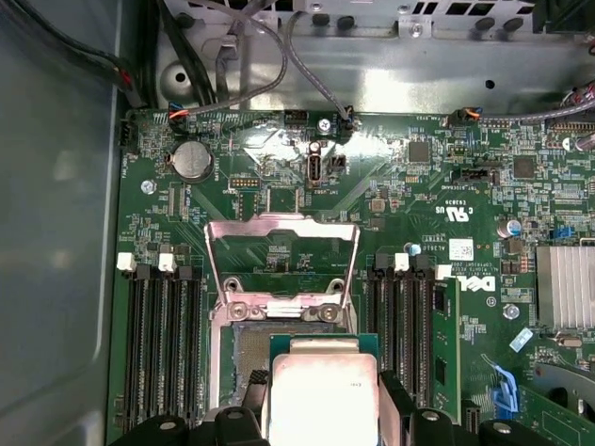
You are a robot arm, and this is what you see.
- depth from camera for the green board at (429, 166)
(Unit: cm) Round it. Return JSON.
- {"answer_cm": 20}
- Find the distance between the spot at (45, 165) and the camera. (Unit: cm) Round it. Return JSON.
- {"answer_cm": 15}
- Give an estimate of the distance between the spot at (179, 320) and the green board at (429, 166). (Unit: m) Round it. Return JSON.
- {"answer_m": 0.16}
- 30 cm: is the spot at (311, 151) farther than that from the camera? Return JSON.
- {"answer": false}
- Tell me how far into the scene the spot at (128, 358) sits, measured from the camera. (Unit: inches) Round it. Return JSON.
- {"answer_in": 7}
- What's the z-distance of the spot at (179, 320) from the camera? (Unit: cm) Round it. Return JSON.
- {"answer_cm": 19}
